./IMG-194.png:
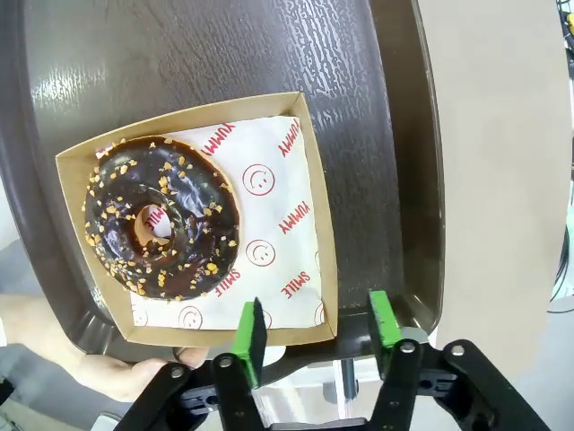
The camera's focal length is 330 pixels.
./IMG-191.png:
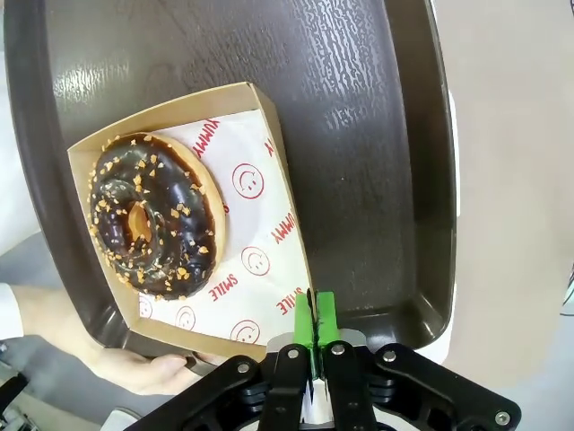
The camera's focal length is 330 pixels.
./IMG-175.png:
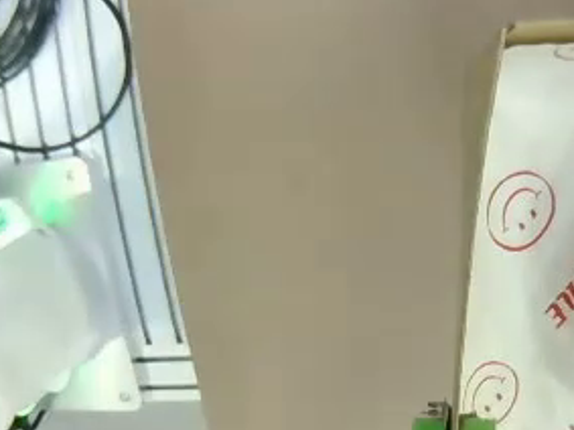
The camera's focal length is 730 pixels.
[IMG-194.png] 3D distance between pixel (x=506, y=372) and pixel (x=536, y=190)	38.0cm
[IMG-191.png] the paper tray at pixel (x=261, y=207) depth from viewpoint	15.9cm
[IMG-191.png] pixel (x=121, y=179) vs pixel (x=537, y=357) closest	pixel (x=121, y=179)
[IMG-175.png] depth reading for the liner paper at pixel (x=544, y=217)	14.7cm
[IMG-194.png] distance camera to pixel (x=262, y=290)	17.7cm
